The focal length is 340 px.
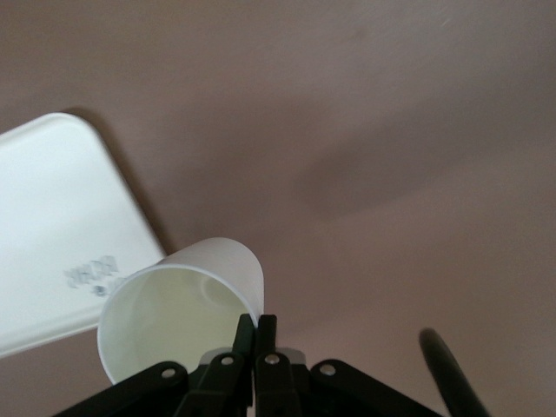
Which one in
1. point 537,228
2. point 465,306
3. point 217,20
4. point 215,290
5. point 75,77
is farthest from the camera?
point 465,306

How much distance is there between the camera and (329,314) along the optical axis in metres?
0.37

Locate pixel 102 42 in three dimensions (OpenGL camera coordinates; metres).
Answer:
(-0.154, 0.145, -0.288)

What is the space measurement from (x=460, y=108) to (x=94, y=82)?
32.6 centimetres

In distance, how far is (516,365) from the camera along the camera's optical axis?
383mm

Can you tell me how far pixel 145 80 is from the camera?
0.30 metres

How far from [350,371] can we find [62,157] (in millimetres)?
329

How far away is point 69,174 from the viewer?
0.33m

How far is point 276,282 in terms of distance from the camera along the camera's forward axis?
0.36 metres

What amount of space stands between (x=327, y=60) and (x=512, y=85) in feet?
0.52

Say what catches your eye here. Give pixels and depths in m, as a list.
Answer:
- cup wall (178, 322): 0.205 m

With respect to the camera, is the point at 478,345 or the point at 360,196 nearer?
the point at 360,196

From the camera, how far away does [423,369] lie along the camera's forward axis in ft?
1.28

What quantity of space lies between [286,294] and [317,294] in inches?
1.34

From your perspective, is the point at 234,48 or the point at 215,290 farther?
the point at 234,48

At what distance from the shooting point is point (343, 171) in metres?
0.32

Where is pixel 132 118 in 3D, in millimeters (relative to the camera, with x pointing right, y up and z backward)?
(-136, 84, -309)

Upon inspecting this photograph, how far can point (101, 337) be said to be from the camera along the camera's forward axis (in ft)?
0.49
